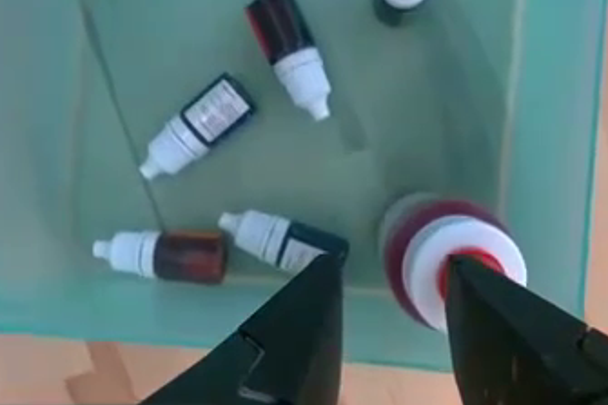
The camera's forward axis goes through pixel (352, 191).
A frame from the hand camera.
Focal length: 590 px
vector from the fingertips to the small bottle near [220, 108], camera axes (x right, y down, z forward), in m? -0.057, -0.048, 0.103
